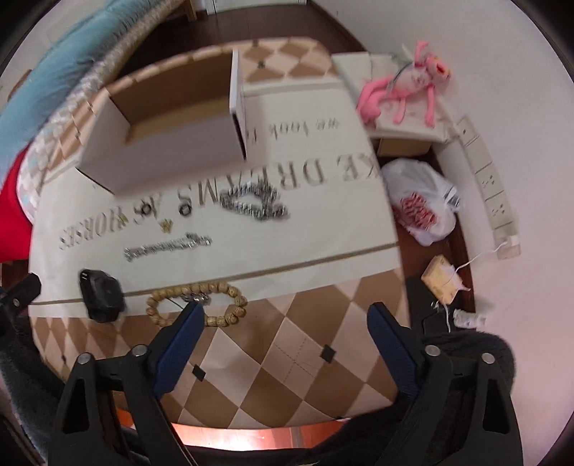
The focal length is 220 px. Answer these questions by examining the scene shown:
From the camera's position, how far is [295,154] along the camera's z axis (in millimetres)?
218

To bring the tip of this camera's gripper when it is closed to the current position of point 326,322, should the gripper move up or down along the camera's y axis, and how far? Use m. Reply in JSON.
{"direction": "down", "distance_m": 0.033}

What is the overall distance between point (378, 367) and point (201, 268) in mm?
193

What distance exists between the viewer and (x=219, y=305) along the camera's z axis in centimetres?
18.6

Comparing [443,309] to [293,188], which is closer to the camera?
[293,188]

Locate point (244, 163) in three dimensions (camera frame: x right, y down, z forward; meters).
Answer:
(-0.043, -0.083, 0.215)

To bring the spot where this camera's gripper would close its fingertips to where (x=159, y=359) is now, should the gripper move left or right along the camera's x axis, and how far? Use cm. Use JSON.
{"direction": "left", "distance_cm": 4.7}

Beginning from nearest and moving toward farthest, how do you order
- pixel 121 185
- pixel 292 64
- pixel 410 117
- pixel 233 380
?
pixel 233 380 < pixel 121 185 < pixel 292 64 < pixel 410 117

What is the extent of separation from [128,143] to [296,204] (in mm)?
245

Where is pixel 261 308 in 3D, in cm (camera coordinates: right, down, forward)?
(-2.1, 5.6, 18.6)

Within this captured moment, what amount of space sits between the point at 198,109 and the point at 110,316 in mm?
262

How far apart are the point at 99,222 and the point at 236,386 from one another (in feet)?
0.803

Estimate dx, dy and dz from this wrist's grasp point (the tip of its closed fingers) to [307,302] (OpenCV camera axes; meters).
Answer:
(0.018, 0.014, 0.058)

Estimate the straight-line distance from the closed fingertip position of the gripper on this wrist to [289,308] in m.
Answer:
0.060

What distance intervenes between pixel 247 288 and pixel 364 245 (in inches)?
4.48

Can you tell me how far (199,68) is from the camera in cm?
18.5

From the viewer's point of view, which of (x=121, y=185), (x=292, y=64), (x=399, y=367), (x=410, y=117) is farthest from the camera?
(x=410, y=117)

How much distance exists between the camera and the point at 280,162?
0.707 ft

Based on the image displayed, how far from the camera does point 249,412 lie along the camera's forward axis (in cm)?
16.3

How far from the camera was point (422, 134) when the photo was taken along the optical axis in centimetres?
52.6

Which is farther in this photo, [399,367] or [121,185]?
[121,185]

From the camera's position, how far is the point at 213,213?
0.668ft

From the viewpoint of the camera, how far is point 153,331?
178 millimetres

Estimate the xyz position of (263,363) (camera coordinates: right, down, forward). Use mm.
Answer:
(-20, 106, 175)

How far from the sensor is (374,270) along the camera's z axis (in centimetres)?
19.4

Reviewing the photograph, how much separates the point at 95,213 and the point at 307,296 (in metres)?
0.275
